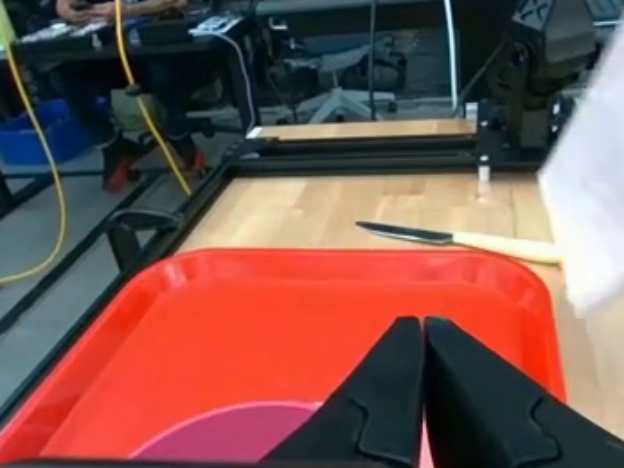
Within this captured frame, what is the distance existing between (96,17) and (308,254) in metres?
2.15

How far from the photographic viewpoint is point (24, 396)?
1.401 feet

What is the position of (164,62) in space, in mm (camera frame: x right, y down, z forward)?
(-525, -614, 2127)

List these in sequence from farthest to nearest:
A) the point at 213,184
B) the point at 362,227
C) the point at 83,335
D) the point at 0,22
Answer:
the point at 0,22 → the point at 213,184 → the point at 362,227 → the point at 83,335

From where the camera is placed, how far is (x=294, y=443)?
0.06m

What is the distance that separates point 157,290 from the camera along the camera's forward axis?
1.760 feet

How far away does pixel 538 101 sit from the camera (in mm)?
608

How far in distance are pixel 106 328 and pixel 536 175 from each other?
0.47 meters

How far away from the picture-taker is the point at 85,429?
0.41 m

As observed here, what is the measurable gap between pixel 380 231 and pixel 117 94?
2.76 metres

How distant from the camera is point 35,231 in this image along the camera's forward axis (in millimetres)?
2801

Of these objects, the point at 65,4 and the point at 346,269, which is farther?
the point at 65,4

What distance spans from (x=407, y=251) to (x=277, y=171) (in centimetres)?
28.2

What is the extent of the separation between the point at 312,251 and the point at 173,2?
219.6 cm

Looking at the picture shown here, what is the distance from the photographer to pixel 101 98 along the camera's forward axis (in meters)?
3.15

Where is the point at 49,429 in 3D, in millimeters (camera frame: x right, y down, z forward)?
(-182, 136, 410)

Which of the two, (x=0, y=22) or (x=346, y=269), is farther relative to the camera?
(x=0, y=22)

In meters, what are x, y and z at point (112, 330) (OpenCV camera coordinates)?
(-0.163, 0.079, 0.486)

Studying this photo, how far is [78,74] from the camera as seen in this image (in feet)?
9.86

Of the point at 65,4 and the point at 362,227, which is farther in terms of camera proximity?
the point at 65,4

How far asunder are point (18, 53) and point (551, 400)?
7.959 feet

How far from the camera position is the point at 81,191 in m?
3.13

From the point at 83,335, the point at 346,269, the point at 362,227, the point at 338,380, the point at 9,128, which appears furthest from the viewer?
the point at 9,128
